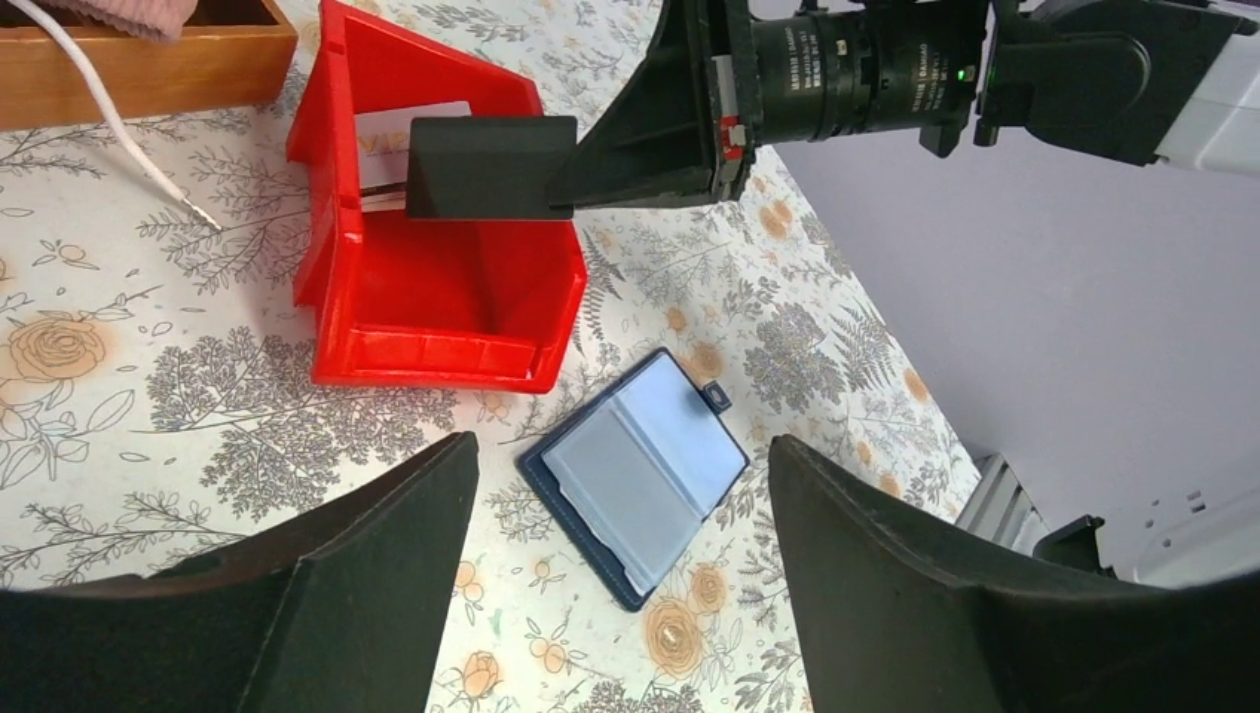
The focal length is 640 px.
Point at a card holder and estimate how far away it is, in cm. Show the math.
Pixel: (632, 471)
Opposite edges: (594, 398), (697, 530)
Apparent span = √((697 − 594)² + (530 − 398)²) = 167 px
True span ≈ 10.1 cm
Distance = focal length × true span ÷ apparent span = 640 × 10.1 ÷ 167 = 38.7 cm
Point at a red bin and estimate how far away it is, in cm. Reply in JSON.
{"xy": [443, 297], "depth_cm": 35.7}
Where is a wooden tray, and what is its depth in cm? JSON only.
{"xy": [216, 70], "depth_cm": 30.4}
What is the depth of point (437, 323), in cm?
34.8
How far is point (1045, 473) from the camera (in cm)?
73.0
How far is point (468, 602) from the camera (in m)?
0.29
